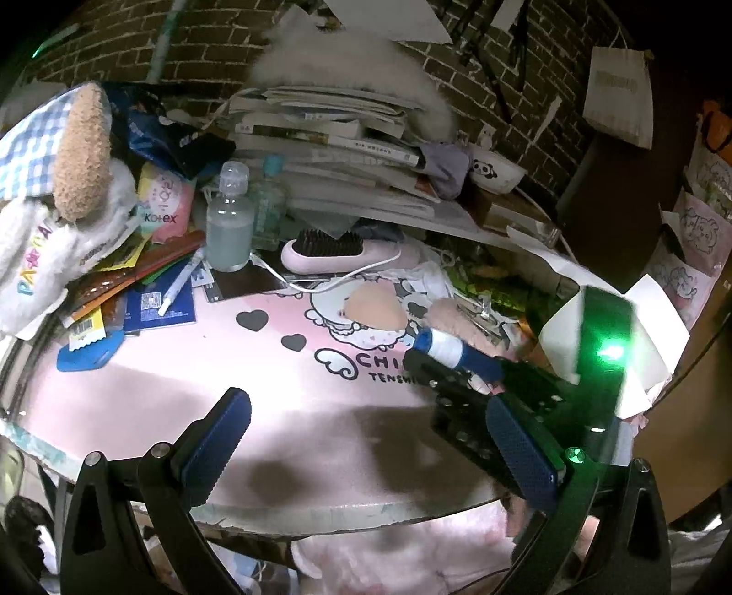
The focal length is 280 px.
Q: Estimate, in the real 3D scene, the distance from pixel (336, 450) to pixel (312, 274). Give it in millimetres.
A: 192 millimetres
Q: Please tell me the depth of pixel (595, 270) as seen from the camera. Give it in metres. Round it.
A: 0.56 metres
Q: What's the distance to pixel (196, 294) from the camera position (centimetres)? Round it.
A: 23 centimetres
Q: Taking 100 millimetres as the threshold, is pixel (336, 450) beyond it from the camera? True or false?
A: true
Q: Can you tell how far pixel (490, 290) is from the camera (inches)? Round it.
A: 16 inches
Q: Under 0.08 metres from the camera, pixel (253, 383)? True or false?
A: false
